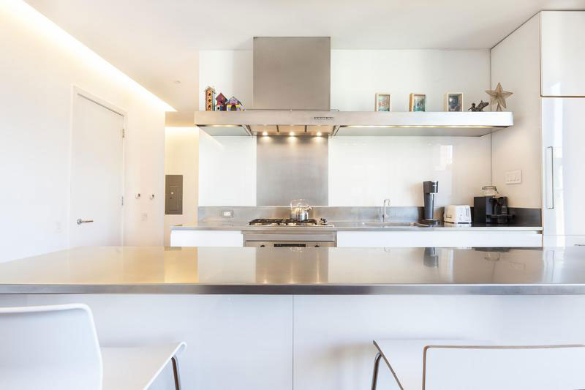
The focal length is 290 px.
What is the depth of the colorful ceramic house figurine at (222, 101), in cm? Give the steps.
Edge pixels: (221, 92), (221, 110)
Real size ~ 17.0 cm
Size in pixels = 110 - 92 = 18 px
Distance from the camera = focal length * real size / size in pixels = 290 * 17.0 / 18 = 273.9 cm
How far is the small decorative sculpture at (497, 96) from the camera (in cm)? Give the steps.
Edge pixels: (490, 104), (511, 91)
Real size ~ 22.8 cm
Size in pixels = sqrt((511 - 490)**2 + (104 - 91)**2) = 25 px
Distance from the camera = focal length * real size / size in pixels = 290 * 22.8 / 25 = 264.5 cm
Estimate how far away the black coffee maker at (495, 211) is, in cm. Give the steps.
Edge pixels: (472, 215), (513, 215)
Real size ~ 38.4 cm
Size in pixels = 513 - 472 = 41 px
Distance from the camera = focal length * real size / size in pixels = 290 * 38.4 / 41 = 271.6 cm
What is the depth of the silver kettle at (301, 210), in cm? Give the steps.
Edge pixels: (300, 199), (300, 222)
Real size ~ 23.2 cm
Size in pixels = 222 - 199 = 23 px
Distance from the camera = focal length * real size / size in pixels = 290 * 23.2 / 23 = 292.5 cm
